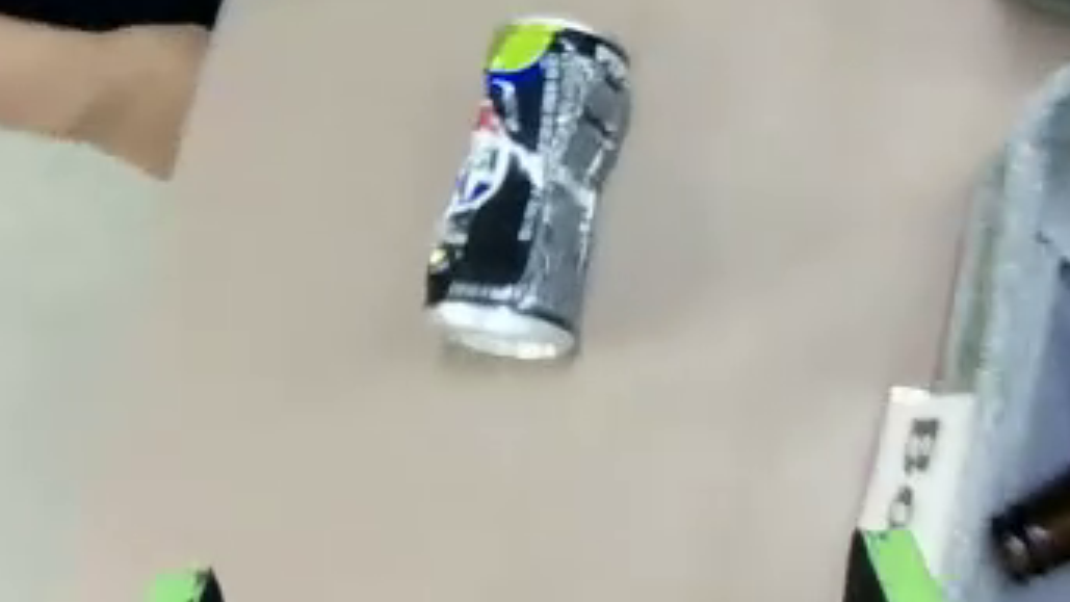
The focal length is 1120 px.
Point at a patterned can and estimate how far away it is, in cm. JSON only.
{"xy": [510, 263], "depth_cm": 36.1}
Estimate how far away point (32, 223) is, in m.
1.660
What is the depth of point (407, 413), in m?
0.412
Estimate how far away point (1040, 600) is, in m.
0.317
